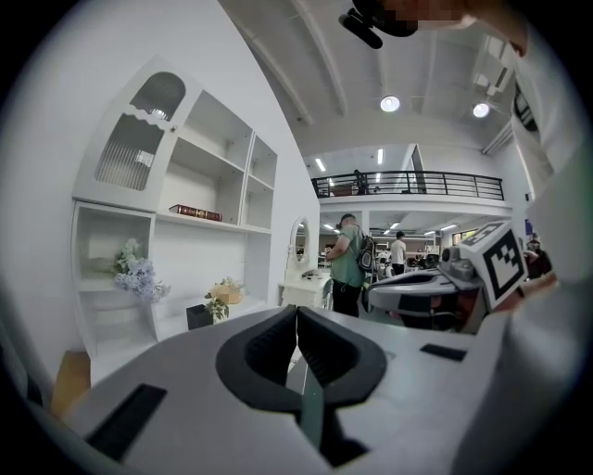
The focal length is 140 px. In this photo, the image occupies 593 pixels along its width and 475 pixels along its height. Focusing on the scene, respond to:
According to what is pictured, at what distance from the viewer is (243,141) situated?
77.0cm

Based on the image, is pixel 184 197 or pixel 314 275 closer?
pixel 184 197

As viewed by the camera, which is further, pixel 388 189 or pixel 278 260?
pixel 388 189

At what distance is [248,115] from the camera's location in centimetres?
96.3

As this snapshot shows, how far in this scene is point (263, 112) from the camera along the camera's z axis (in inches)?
44.45

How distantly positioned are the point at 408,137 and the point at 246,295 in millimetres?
6293

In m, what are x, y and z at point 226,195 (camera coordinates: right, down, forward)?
(-0.414, -0.260, 0.774)

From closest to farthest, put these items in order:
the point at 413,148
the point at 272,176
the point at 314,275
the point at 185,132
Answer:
the point at 185,132, the point at 272,176, the point at 314,275, the point at 413,148

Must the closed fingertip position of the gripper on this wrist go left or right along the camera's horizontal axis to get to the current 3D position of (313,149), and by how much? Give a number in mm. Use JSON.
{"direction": "right", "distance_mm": 668}

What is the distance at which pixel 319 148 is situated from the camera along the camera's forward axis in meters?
4.61

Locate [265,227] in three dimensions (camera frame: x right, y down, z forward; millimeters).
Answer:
(-215, -76, 989)

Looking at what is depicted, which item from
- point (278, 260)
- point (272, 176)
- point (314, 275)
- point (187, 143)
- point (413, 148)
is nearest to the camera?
point (187, 143)

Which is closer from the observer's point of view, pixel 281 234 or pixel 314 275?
pixel 281 234

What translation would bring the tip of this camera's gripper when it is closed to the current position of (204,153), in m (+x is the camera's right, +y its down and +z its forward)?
(-0.433, -0.449, 0.417)

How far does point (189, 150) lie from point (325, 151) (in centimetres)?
518.2

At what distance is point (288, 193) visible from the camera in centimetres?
167.8

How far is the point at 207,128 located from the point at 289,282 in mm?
1589

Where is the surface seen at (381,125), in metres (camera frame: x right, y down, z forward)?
(2.998, -3.942, 3.649)

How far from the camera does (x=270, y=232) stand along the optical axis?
959mm

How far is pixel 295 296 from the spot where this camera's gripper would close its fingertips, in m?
1.47

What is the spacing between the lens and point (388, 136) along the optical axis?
12.120ft

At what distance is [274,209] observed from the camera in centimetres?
100.2

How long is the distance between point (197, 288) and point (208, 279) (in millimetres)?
93

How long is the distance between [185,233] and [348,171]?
20.060ft

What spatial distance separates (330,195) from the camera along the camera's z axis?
4.73 m

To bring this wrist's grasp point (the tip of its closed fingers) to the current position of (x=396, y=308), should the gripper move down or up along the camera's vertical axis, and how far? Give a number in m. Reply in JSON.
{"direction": "down", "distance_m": 0.026}

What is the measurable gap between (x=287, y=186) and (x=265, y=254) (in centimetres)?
100.3
